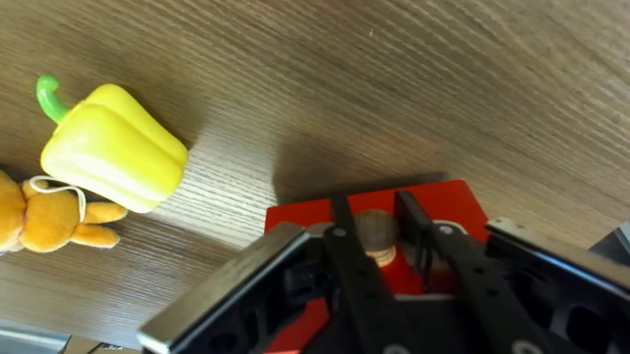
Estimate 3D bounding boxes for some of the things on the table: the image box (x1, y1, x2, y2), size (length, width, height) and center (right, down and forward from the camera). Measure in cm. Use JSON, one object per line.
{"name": "yellow toy bell pepper", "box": [37, 76, 188, 213], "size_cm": [7.2, 3.7, 4.8], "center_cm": [-9.8, -2.0, 17.9]}

